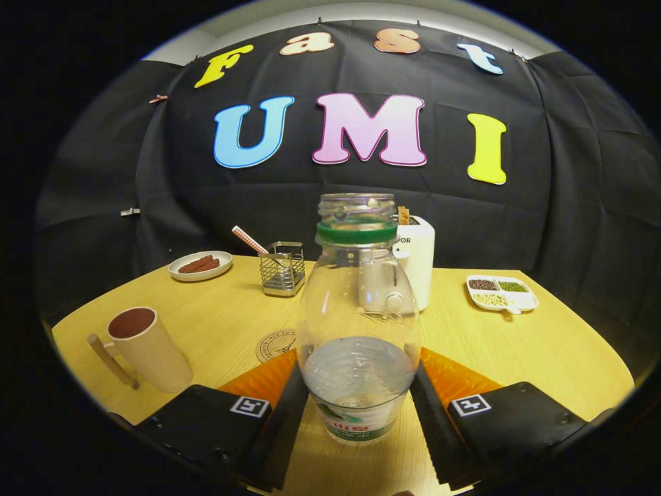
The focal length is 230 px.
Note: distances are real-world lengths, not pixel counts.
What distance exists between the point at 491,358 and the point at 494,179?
0.63m

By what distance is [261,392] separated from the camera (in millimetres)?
83

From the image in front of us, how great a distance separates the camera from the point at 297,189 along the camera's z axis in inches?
26.05

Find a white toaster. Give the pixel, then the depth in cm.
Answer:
[417,266], 31.2 cm

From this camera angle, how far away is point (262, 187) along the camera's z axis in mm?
684

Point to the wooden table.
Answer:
(535, 350)

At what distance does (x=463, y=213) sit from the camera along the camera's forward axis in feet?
1.95

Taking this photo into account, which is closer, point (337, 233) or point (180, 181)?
point (337, 233)

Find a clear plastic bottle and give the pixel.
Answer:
(357, 311)

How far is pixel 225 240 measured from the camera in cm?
78.6

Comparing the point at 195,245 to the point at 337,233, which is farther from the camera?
the point at 195,245

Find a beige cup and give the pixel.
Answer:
(149, 350)

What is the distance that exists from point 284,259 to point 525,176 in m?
0.82

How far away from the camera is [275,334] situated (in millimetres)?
282

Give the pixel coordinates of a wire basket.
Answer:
(283, 269)

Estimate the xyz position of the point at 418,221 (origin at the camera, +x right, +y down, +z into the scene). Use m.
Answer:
(0.159, -0.057, 0.388)

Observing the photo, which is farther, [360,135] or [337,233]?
[360,135]

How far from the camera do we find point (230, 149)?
26.40 inches

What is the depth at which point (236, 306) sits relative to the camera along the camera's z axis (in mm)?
379

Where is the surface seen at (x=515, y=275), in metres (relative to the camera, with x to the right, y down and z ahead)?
(0.499, 0.083, 0.459)

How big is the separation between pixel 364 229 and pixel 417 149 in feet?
2.06

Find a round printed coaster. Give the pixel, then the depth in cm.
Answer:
[275, 344], 25.9 cm

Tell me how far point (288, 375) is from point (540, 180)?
95.4 cm
